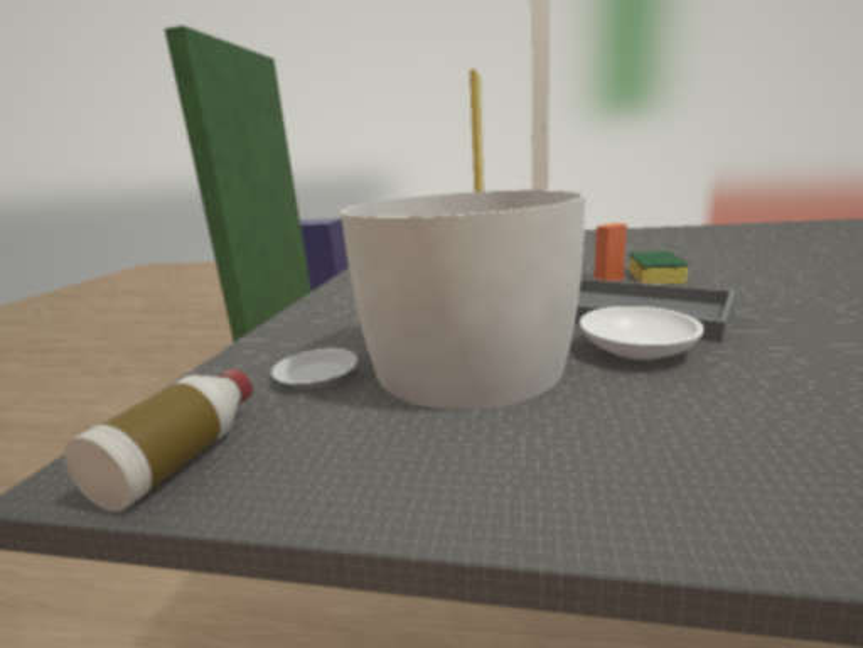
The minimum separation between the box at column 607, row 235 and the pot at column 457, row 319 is 0.236 m.
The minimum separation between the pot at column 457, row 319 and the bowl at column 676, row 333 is 0.017 m.
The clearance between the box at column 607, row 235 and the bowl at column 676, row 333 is 0.204 m.
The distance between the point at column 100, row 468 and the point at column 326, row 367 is 0.227 m.
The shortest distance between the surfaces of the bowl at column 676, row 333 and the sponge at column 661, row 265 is 0.205 m.
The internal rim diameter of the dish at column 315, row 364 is 0.078 m.
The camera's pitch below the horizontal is 19 deg.
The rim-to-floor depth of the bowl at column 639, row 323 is 0.025 m.
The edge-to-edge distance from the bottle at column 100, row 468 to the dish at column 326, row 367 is 0.039 m.
